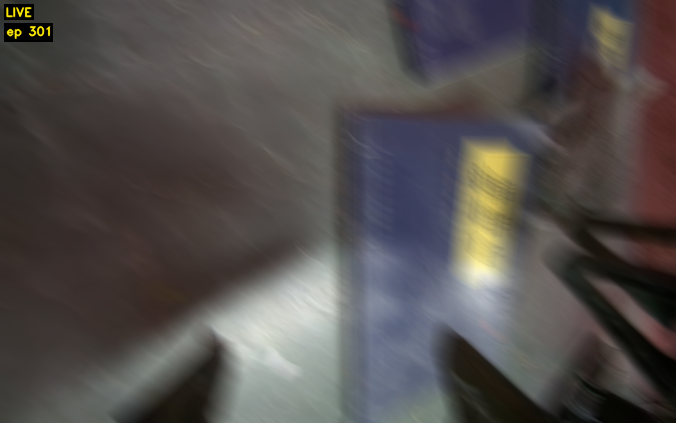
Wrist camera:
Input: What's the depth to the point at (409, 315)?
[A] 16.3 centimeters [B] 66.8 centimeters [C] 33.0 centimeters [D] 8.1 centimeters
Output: A
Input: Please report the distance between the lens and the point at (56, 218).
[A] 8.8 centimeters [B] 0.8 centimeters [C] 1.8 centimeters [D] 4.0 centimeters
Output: A
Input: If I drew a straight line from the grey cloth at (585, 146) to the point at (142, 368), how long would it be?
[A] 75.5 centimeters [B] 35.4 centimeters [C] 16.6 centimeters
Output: B
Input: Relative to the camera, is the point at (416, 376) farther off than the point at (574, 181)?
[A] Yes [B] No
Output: B
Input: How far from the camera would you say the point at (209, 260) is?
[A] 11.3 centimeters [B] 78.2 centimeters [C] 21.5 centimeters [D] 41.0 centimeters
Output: A
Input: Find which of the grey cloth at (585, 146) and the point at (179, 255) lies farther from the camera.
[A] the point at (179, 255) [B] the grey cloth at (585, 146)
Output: B
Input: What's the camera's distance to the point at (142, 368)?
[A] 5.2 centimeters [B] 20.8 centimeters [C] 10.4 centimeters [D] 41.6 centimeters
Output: C
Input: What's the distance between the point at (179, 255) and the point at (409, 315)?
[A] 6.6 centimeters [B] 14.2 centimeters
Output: B
